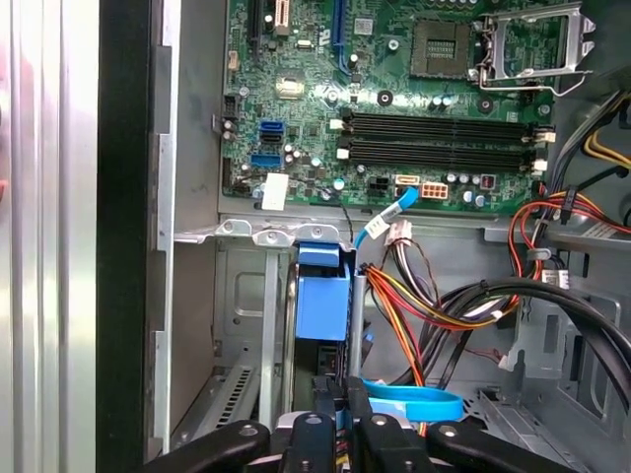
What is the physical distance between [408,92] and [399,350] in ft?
0.666

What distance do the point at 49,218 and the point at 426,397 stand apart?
318 millimetres

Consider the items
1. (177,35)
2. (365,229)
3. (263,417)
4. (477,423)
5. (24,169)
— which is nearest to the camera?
(177,35)

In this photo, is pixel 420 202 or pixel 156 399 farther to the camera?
pixel 420 202

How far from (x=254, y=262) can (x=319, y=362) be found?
162 mm

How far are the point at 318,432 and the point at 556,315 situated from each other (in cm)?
22.5

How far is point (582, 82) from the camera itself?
0.265 m

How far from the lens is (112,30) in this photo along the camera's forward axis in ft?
0.451

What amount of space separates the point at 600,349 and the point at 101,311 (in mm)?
241

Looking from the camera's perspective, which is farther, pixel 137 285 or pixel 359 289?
pixel 359 289

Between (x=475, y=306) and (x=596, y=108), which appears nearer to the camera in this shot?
(x=475, y=306)

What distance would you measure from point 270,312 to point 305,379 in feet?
0.109

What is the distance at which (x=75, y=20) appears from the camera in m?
0.304

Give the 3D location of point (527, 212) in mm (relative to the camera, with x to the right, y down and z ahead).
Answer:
(152, -21, 278)

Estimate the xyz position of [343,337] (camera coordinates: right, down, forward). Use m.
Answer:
(0.012, 0.040, 0.163)

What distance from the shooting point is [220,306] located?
1.049 feet

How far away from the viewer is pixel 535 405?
291 mm

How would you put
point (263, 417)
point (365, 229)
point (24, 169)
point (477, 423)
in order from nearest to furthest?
point (263, 417) < point (365, 229) < point (477, 423) < point (24, 169)

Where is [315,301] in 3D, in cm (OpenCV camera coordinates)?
(0.0, 2.5, 16.1)

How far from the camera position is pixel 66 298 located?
1.064ft

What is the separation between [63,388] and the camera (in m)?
0.331

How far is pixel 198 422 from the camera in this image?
0.229 metres

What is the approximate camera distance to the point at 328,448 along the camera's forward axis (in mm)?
94
